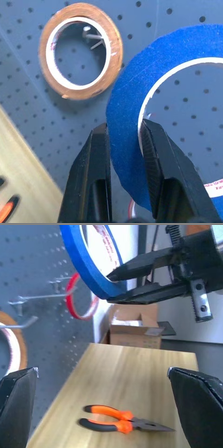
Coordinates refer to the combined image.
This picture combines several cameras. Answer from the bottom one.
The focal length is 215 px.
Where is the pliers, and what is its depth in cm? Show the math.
Location: (122, 423)
Edges: (124, 433), (127, 410)
Size in the image = sqrt((127 - 124)**2 + (433 - 410)**2) = 23 px
True size ~ 4.2 cm
Distance from the camera = focal length * true size / size in the image = 215 * 4.2 / 23 = 39.3 cm
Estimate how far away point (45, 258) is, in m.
0.36
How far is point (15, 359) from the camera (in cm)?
26.2
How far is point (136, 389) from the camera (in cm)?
46.5
